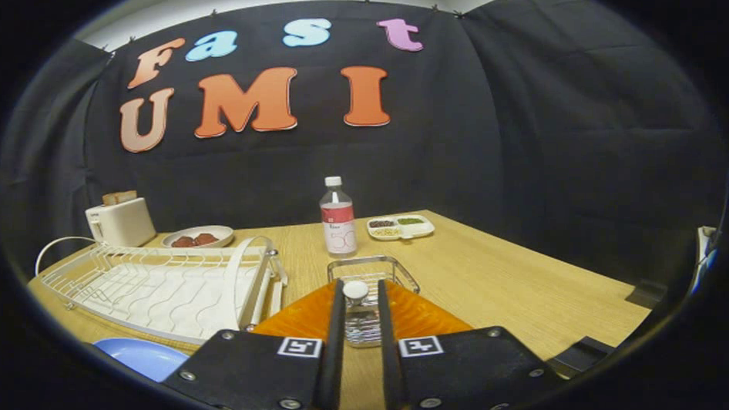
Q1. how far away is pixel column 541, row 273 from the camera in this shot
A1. Its depth is about 325 millimeters.

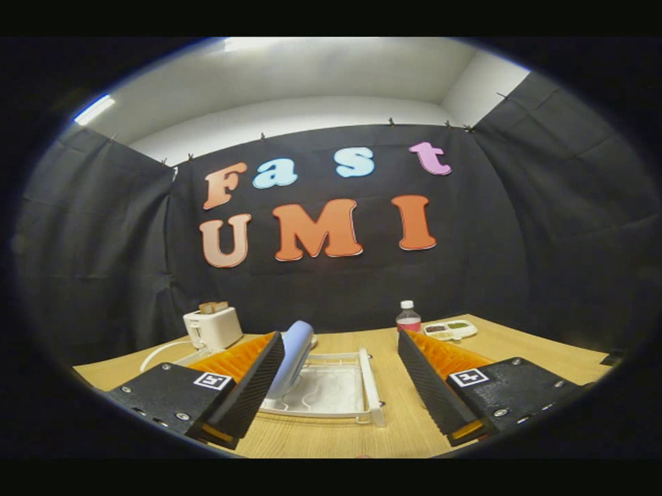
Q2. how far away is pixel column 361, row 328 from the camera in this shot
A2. Its depth is about 814 millimeters.

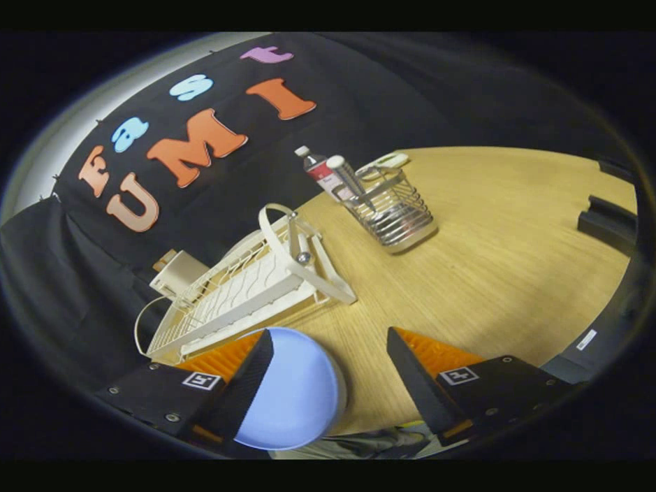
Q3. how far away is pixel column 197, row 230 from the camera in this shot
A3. Its depth is about 812 millimeters.

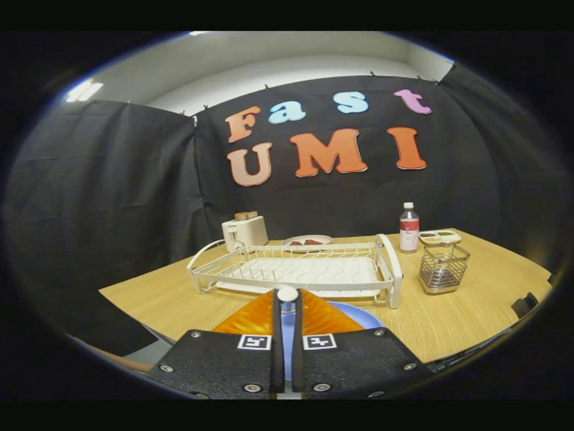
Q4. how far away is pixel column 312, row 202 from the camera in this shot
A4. Its depth is about 949 millimeters.

